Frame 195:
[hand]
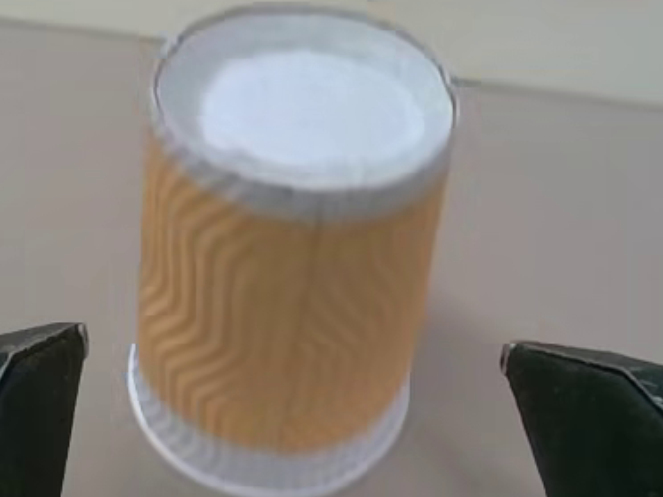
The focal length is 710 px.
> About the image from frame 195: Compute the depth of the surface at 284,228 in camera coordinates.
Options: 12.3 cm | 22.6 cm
12.3 cm
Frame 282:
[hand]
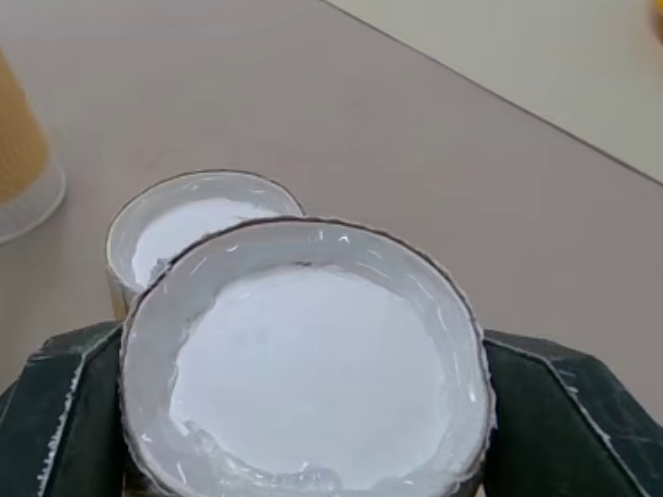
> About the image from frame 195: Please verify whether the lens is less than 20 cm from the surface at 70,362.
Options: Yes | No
Yes
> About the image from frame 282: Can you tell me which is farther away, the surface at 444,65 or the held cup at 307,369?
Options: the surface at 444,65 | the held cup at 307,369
the surface at 444,65
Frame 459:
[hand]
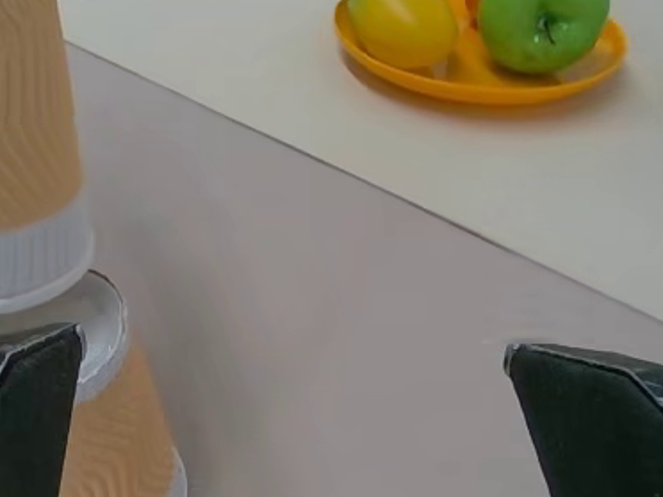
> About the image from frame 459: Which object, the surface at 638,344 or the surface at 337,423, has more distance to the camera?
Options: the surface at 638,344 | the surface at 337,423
the surface at 638,344
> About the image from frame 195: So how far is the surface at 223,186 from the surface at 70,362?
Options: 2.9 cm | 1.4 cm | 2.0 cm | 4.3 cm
4.3 cm
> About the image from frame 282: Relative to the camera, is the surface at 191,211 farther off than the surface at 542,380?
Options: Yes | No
Yes
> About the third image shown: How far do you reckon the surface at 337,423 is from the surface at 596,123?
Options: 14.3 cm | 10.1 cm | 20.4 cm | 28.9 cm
28.9 cm
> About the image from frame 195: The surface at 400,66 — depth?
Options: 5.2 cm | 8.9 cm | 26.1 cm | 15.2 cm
15.2 cm
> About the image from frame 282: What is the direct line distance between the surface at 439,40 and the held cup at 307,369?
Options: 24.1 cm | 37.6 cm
37.6 cm
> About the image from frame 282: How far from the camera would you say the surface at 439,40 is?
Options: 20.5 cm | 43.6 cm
43.6 cm
